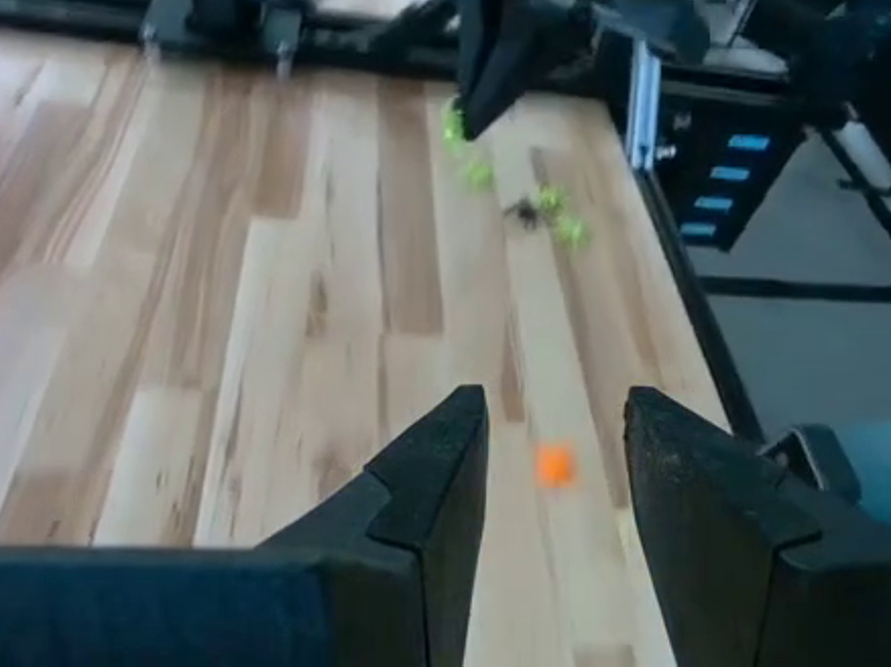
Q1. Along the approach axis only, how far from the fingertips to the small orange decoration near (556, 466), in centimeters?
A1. 23.4 cm forward.

